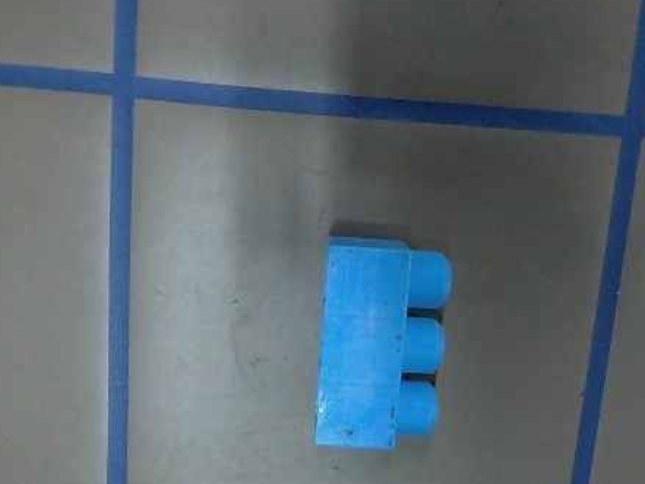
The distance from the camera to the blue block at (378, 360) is 0.31 m.
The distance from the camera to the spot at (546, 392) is 0.34 m.
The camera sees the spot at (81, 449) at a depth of 0.35 m.
